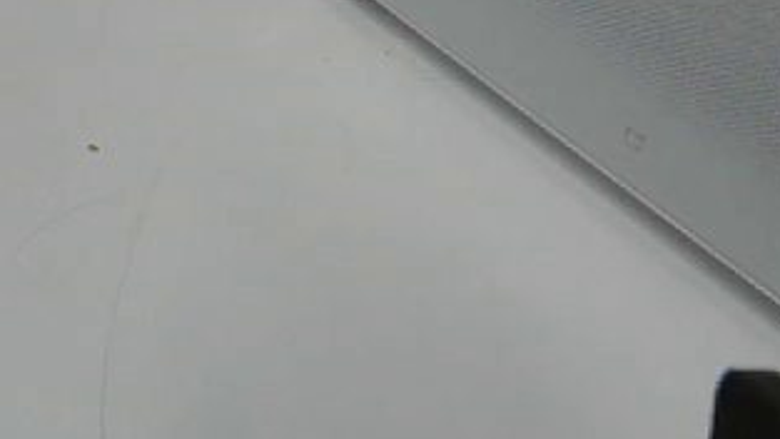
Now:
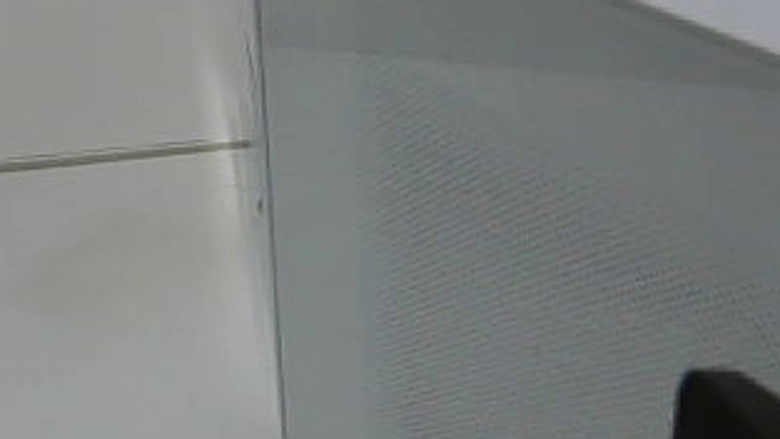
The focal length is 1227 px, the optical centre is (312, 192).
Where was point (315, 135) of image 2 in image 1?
out of view
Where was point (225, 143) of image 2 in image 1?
out of view
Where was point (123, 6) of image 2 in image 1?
out of view
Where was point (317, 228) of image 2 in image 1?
out of view
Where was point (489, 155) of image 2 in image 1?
out of view
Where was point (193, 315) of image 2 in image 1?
out of view
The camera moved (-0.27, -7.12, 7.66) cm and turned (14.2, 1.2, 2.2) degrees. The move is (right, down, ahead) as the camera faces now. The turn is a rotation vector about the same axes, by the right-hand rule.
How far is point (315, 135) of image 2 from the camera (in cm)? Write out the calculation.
Same point in image 1: out of view, so can't triangulate
Estimated depth ≈ 36.3 cm
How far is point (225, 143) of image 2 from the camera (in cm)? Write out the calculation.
Same point in image 1: out of view, so can't triangulate
Estimated depth ≈ 68.4 cm
